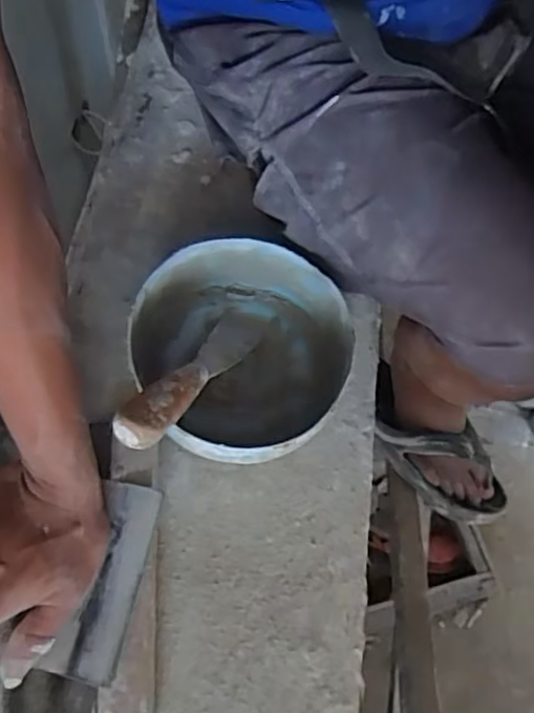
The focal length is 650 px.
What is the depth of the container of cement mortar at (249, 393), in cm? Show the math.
Edge pixels: (127, 350), (353, 350)
True size ~ 16.9 cm
Size in the image = 353 - 127 = 226 px
Depth = focal length * true size / size in the image = 650 * 16.9 / 226 = 48.6 cm
